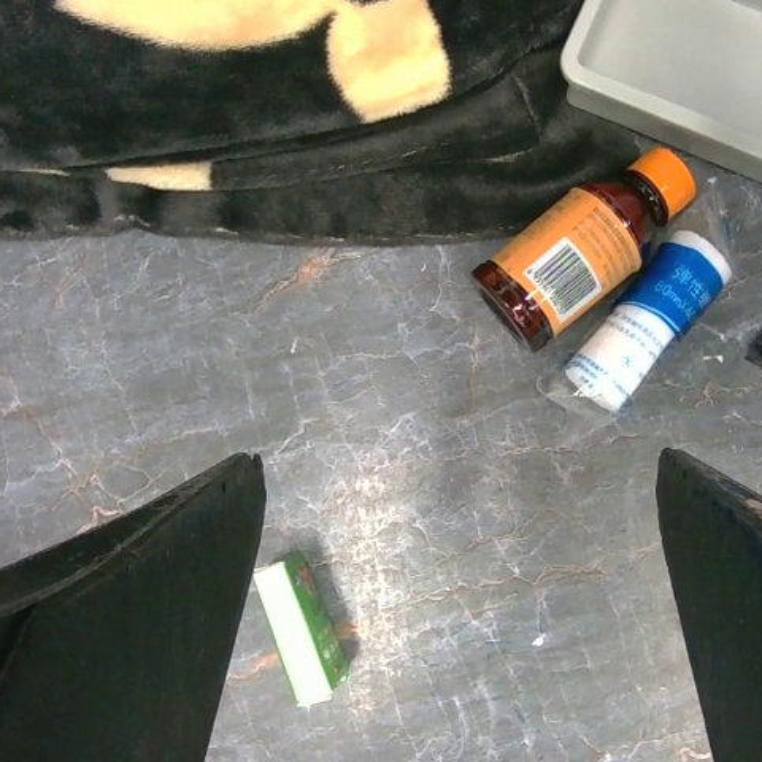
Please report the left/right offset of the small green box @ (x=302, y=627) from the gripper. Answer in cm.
left: 6
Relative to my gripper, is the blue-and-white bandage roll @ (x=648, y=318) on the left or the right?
right
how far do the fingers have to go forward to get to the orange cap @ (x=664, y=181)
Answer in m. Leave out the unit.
0.16
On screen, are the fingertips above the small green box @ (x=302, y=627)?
Yes.
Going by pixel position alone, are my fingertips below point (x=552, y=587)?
No.
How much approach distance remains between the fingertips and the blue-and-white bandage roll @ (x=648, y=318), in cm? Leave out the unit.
12
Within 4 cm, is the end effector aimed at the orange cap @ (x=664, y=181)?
No.
